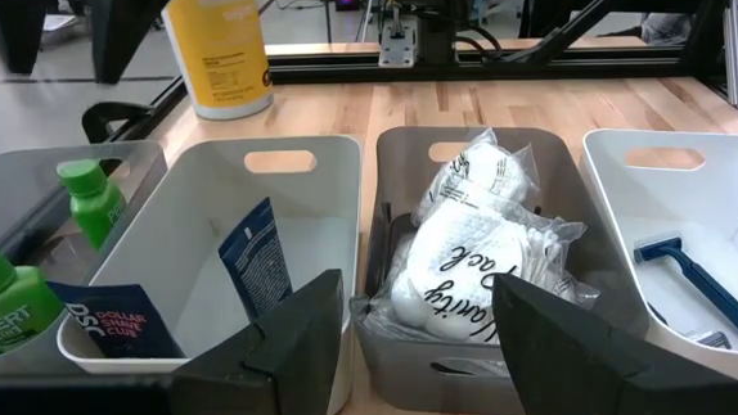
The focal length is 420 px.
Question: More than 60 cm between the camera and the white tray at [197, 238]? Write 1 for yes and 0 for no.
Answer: 0

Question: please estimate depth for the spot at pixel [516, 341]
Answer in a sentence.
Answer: The spot at pixel [516, 341] is at a depth of 9 cm.

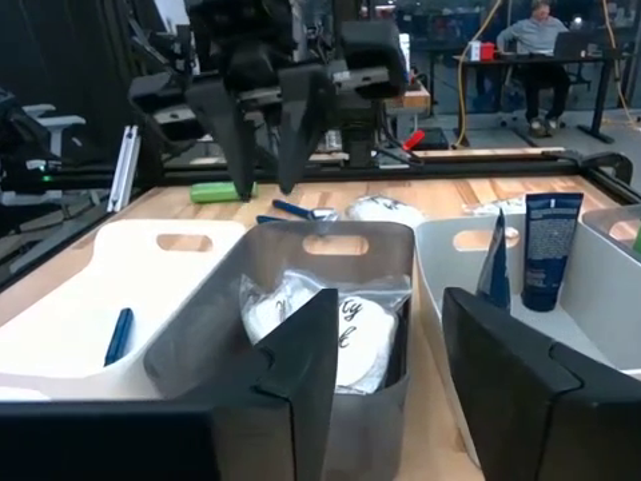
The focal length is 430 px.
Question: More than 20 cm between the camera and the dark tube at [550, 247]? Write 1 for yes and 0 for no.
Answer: 1

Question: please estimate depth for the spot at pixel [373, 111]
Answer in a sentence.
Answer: The spot at pixel [373, 111] is at a depth of 68 cm.

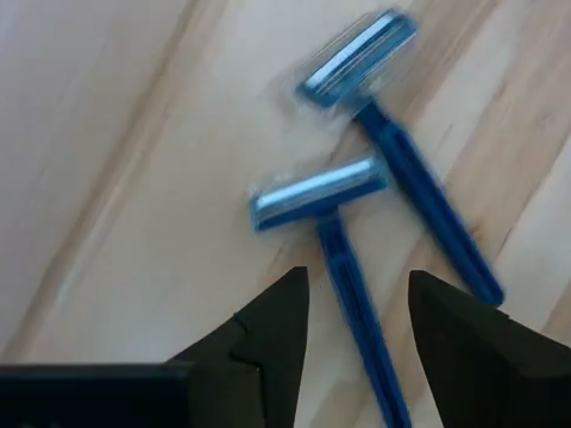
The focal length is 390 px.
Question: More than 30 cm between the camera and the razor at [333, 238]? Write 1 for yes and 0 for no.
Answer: 0

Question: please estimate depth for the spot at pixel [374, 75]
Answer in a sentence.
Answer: The spot at pixel [374, 75] is at a depth of 12 cm.

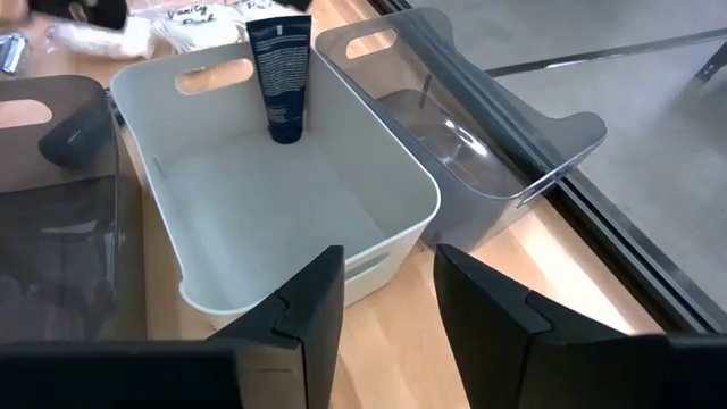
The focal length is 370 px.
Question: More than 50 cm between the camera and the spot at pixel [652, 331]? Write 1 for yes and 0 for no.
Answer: 0

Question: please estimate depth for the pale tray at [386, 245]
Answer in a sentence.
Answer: The pale tray at [386, 245] is at a depth of 18 cm.

